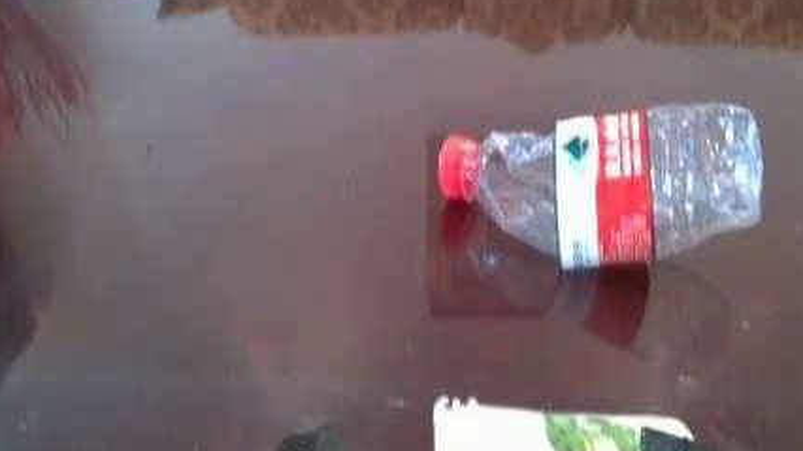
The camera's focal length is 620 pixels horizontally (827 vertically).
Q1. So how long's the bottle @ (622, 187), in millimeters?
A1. 173 mm

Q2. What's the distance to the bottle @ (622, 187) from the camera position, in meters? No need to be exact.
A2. 0.37 m

